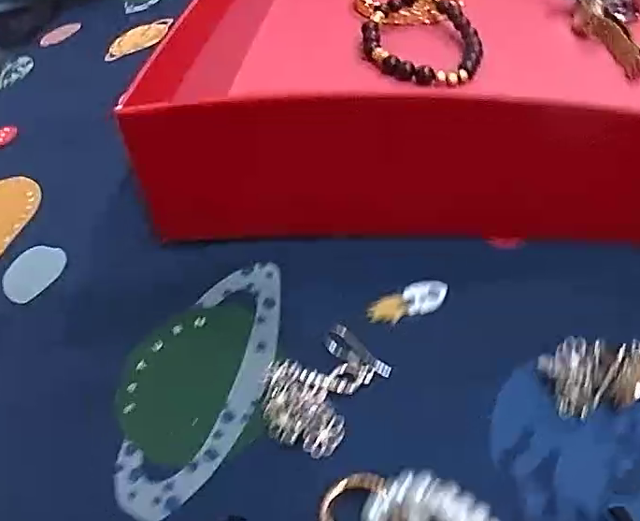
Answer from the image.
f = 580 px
nearer to lens (point [482, 135] / point [504, 36]) = point [482, 135]
proximity winner point [314, 138] vs point [483, 8] = point [314, 138]
camera range to point [371, 445] = 0.13 meters
point [167, 393] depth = 0.14 meters
distance from camera to point [536, 119] = 0.13 meters
3D dist point [536, 119] to point [167, 393] = 0.11 meters
dist point [482, 135] to point [504, 36] = 0.15 meters
